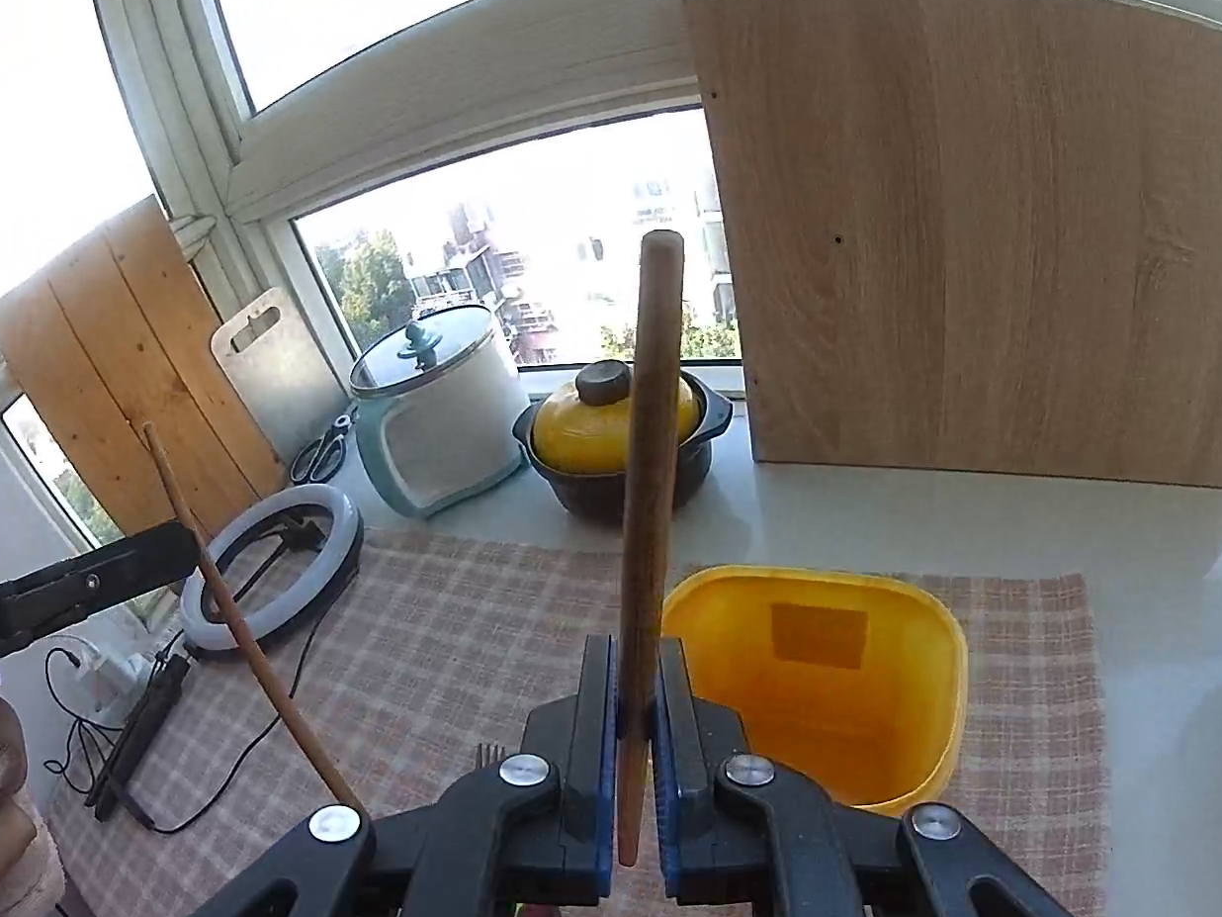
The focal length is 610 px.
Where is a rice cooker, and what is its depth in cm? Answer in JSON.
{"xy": [438, 395], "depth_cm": 54.8}
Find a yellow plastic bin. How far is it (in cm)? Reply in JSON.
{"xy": [844, 676], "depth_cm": 31.3}
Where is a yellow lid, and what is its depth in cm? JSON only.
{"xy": [580, 425], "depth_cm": 50.6}
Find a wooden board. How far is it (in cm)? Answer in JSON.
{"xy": [1020, 225], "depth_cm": 35.1}
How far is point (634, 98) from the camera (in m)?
0.45
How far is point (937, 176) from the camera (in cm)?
35.9
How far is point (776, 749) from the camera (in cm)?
34.8
